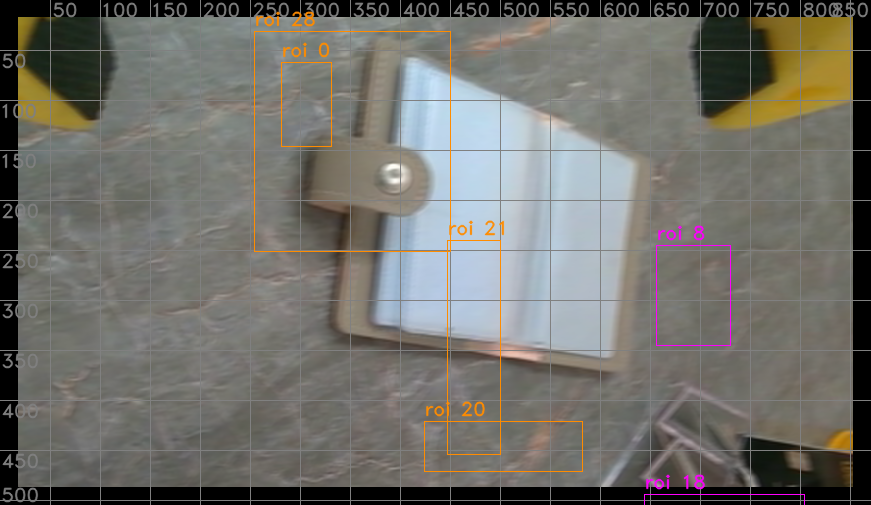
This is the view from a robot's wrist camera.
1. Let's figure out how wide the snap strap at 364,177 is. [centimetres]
~2.2 centimeters.
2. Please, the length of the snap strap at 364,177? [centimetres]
~3.8 centimeters.
